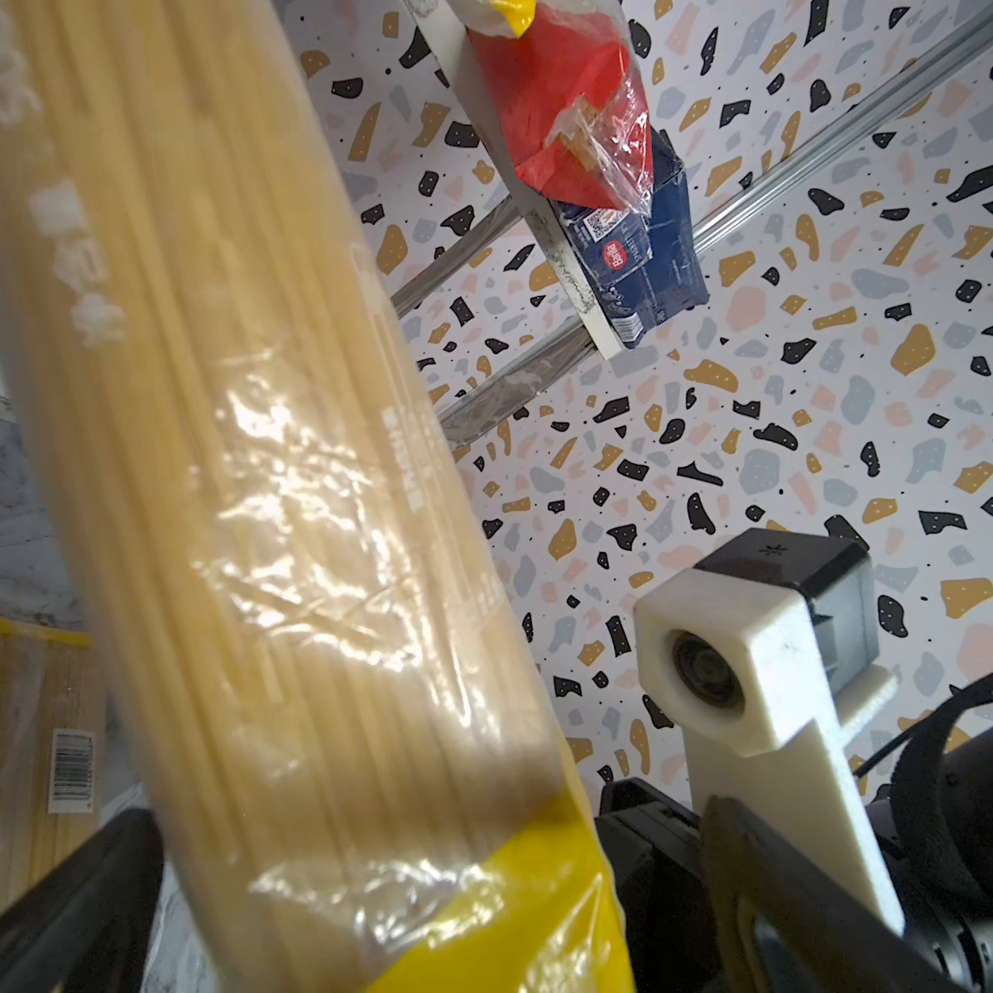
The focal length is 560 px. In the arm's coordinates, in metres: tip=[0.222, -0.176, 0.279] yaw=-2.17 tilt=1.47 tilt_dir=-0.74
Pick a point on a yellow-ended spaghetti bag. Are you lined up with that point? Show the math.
Yellow-ended spaghetti bag: pixel (253, 431)
Going straight down, the gripper lands at: (430, 845)
Error right in the image: about -0.065 m
Error up in the image: about 0.015 m
Image right, in the arm's axes = (cos(yaw), sin(yaw)) = (cos(-2.17), sin(-2.17)) = (-0.564, -0.826)
Image up, in the arm's axes = (-sin(yaw), cos(yaw)) = (0.826, -0.564)
Move = error right * image right + error up * image up = -0.065 * (-0.564, -0.826) + 0.015 * (0.826, -0.564) = (0.049, 0.045) m
New position = tip + move = (0.222, -0.176) + (0.049, 0.045) = (0.271, -0.131) m
Length of the move = sqrt(0.049^2 + 0.045^2) = 0.067 m
Lined up (within 0.02 m)? 0.067 >= 0.02, so no
